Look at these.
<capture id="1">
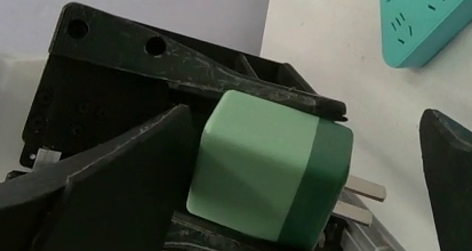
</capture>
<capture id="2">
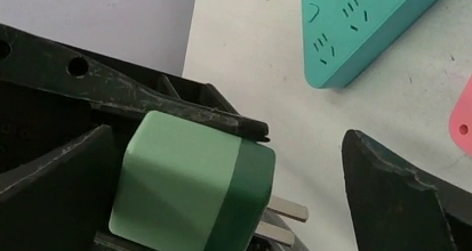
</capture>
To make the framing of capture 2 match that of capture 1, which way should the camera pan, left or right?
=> left
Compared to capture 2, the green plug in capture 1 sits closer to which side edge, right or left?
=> right
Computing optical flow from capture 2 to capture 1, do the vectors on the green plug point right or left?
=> right
